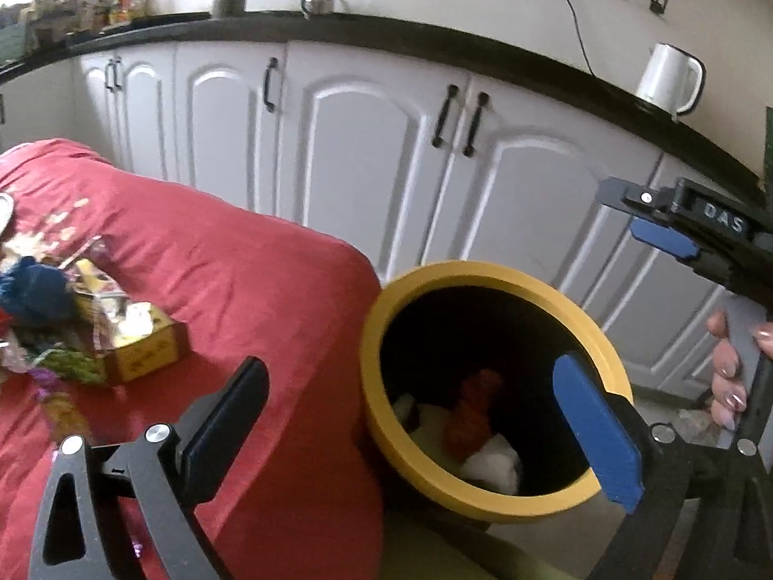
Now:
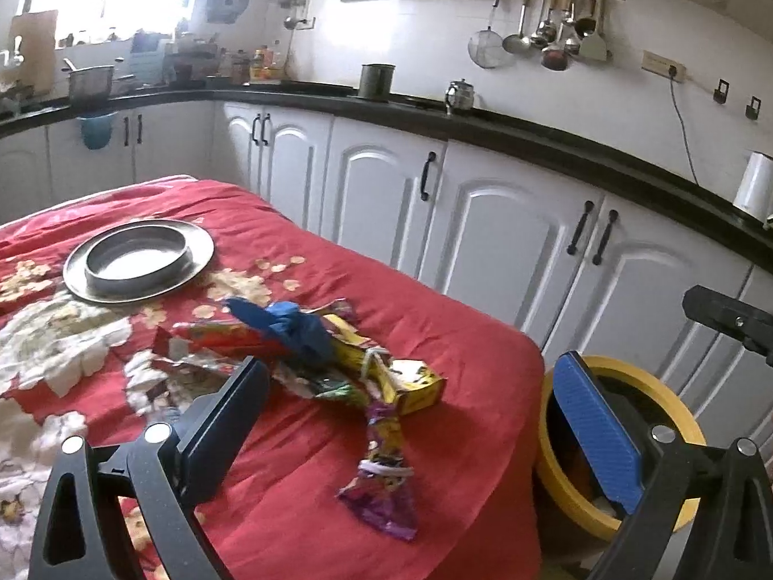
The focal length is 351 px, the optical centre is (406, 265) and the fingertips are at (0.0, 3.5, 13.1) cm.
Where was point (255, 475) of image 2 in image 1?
[9, 470]
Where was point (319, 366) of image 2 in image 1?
[51, 327]
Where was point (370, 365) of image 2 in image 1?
[98, 317]
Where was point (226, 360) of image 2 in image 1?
out of view
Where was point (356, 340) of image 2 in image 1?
[95, 286]
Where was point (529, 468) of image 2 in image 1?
[349, 433]
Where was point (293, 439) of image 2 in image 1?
[37, 422]
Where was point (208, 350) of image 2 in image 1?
out of view
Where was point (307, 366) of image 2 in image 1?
[39, 329]
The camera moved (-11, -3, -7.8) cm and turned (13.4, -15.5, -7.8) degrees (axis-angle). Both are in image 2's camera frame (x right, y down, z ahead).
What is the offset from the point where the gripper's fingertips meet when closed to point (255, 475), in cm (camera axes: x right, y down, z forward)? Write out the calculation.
In image 1: (9, 470)
Lens distortion: too large to triangulate
Depth ≈ 16.9 cm
Right of the camera ≈ -9.1 cm
Down from the camera ≈ 12.7 cm
Offset = (right, down, depth) − fingertips = (-9.1, 12.7, 16.9) − (0.0, 3.5, 13.1) = (-9.1, 9.2, 3.8) cm
Between the fingers? no
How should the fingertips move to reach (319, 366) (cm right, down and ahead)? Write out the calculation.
In image 1: (51, 327)
Lens distortion: too large to triangulate
Depth ≈ 24.0 cm
Right of the camera ≈ -6.3 cm
Down from the camera ≈ 7.3 cm
Offset = (right, down, depth) − fingertips = (-6.3, 7.3, 24.0) − (0.0, 3.5, 13.1) = (-6.3, 3.8, 10.9) cm
Between the fingers? no
